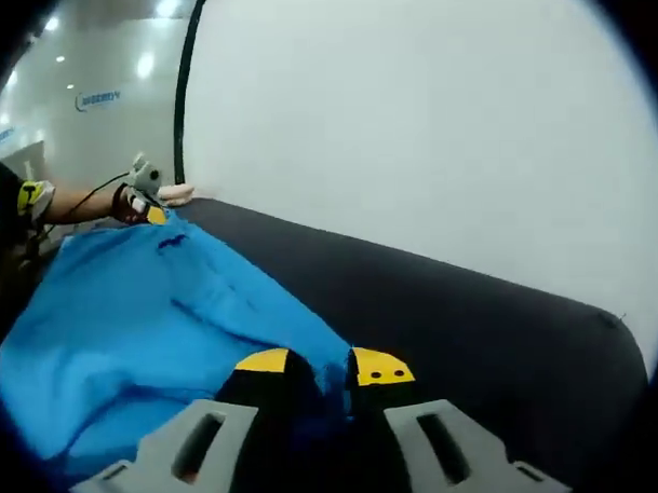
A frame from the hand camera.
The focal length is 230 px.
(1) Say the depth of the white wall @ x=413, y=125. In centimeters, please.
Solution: Somewhere near 24.2 centimetres.
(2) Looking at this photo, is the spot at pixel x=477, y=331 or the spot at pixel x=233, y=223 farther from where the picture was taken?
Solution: That's the spot at pixel x=233, y=223.
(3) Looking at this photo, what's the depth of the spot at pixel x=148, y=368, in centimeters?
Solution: Roughly 9.0 centimetres.
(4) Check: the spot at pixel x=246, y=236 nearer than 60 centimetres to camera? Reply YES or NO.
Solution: YES.
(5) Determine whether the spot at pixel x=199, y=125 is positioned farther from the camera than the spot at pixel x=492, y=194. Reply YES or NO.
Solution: YES.
